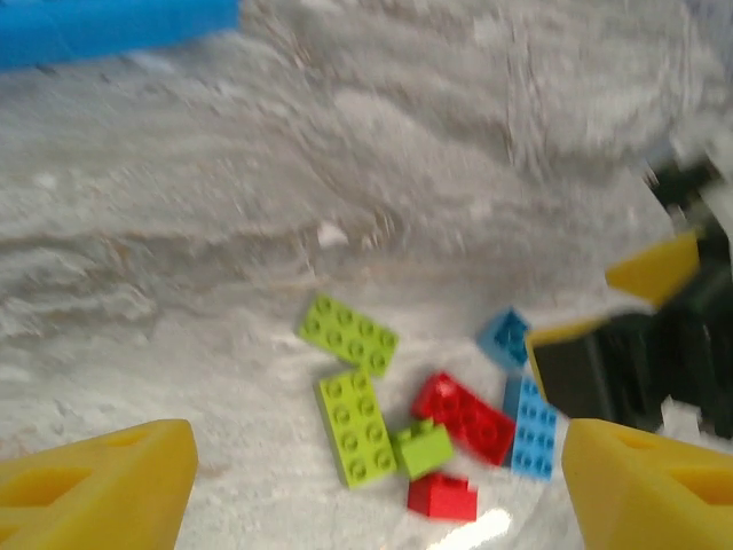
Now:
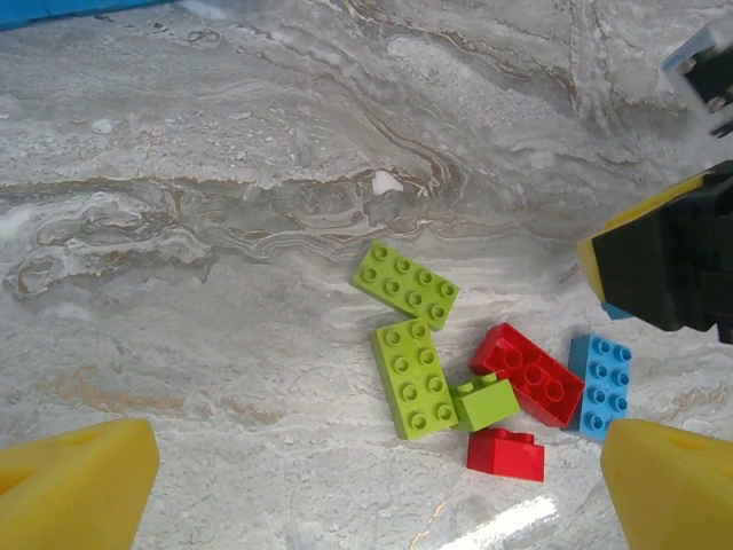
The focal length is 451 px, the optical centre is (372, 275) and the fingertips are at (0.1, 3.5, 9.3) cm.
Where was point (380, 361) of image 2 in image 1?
[323, 411]
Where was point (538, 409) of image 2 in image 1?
[473, 450]
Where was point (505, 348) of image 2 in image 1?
[443, 394]
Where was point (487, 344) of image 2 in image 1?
[426, 390]
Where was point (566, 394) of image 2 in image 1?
[499, 435]
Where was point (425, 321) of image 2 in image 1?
[367, 371]
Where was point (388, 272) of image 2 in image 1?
[332, 323]
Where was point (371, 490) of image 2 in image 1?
[315, 538]
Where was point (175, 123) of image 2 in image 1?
[121, 177]
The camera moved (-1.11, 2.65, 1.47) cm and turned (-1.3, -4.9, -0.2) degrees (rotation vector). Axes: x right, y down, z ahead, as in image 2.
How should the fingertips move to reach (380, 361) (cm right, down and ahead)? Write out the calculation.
Same point in image 1: (323, 411)
Lens distortion: small
Without the rotation = (323, 411) rotated by (1.3, 4.9, 0.2) degrees = (362, 399)
Shift in y = 399 − 361 = 38 px
Pixels from centre = 399 − 275 = 124 px
Depth = (focal length × move down − pixels from centre × move ahead) ÷ shift = (451 × 2.65 − 124 × 1.47) ÷ 38 = (1195.15 − 182.28) ÷ 38 = 1012.87 ÷ 38 = 26.7 cm
Right of the camera = (x − centre x) × depth ÷ focal length = (380 − 372) × 26.7 ÷ 451 = 0.5 cm
Down from the camera = (y − centre y) × depth ÷ focal length = (361 − 275) × 26.7 ÷ 451 = 5.1 cm
Offset = (right, down, depth) − fingertips = (0.5, 5.1, 26.7) − (0.1, 3.5, 9.3) = (0.4, 1.6, 17.4) cm
Between the fingers? no
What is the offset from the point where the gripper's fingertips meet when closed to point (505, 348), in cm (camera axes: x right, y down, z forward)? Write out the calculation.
Same point in image 1: (443, 394)
Lens distortion: small
Without the rotation = (443, 394) rotated by (1.3, 4.9, 0.2) degrees = (482, 385)
Shift in y = 385 − 348 = 37 px
Pixels from centre = 385 − 275 = 110 px
Depth = (focal length × move down − pixels from centre × move ahead) ÷ shift = (451 × 2.65 − 110 × 1.47) ÷ 37 = (1195.15 − 161.7) ÷ 37 = 1033.45 ÷ 37 = 27.9 cm
Right of the camera = (x − centre x) × depth ÷ focal length = (505 − 372) × 27.9 ÷ 451 = 8.2 cm
Down from the camera = (y − centre y) × depth ÷ focal length = (348 − 275) × 27.9 ÷ 451 = 4.5 cm
Offset = (right, down, depth) − fingertips = (8.2, 4.5, 27.9) − (0.1, 3.5, 9.3) = (8.1, 1.0, 18.6) cm
Between the fingers? no
